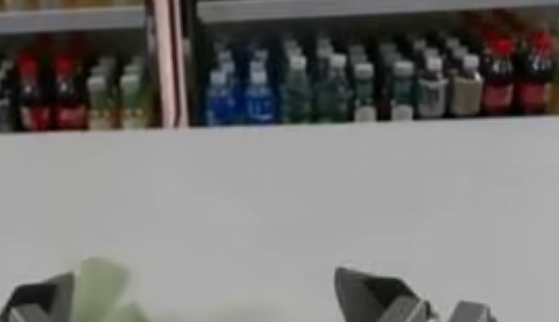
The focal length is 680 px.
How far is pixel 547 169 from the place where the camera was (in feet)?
1.68

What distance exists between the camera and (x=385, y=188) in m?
0.48

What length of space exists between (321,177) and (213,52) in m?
1.06

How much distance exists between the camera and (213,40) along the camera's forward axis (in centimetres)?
152.8

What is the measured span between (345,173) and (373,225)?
0.07 metres

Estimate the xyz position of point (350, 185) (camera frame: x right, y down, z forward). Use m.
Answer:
(0.049, 0.018, 0.488)

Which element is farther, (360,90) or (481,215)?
(360,90)

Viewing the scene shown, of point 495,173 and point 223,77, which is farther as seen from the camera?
point 223,77

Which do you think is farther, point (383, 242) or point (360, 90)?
point (360, 90)

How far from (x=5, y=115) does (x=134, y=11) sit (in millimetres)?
351

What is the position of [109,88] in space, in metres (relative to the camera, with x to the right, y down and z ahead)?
(-0.354, -0.150, 1.386)

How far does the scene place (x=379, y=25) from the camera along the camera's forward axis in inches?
62.20

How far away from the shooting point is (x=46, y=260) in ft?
1.32

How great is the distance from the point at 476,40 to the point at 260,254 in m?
1.22

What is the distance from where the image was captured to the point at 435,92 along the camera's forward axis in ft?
4.58

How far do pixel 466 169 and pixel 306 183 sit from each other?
4.68 inches

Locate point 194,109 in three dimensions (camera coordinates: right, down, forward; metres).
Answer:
(-0.175, -0.104, 1.373)

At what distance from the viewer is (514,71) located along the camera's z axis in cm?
141.2

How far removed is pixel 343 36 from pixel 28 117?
2.367 ft

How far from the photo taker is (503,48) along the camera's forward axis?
1408 mm

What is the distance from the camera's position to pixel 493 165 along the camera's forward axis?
1.686 feet
